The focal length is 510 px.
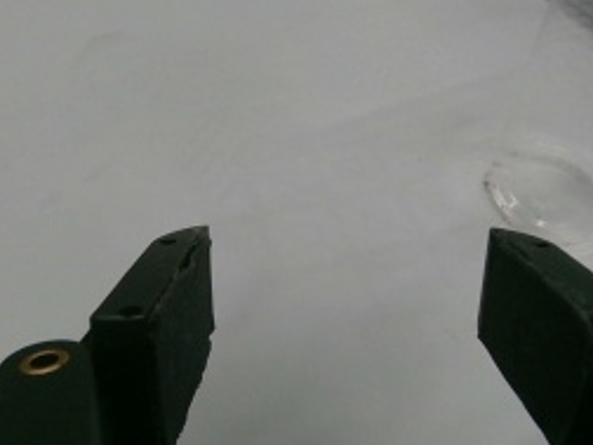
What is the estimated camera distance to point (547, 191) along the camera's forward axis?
174 mm

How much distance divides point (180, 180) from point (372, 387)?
0.10 metres

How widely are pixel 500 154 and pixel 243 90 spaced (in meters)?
0.11

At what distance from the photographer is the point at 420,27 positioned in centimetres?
27.2

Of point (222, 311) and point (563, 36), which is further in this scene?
point (222, 311)

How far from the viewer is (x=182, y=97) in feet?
0.74

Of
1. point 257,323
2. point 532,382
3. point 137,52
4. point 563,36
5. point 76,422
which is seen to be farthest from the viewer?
point 137,52

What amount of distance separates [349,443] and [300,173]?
0.10 meters

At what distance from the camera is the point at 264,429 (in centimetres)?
14.3

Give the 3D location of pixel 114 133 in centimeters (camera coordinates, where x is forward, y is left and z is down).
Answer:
(21.0, 7.5, -3.7)

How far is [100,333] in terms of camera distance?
69 millimetres

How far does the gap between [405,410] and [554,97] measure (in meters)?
0.10

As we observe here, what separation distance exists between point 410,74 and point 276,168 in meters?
0.09

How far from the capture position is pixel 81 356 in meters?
0.07

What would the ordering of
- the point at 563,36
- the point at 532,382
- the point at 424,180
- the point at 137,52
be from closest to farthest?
1. the point at 532,382
2. the point at 563,36
3. the point at 424,180
4. the point at 137,52

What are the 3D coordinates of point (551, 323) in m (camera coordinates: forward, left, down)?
(0.076, -0.039, 0.015)

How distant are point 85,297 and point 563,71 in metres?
0.16

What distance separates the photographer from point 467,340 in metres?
0.16

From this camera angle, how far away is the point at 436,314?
0.17 meters

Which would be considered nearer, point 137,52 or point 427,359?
point 427,359

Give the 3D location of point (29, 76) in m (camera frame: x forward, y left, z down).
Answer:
(0.228, 0.119, -0.065)

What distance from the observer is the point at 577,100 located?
0.14m

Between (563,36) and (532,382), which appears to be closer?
(532,382)
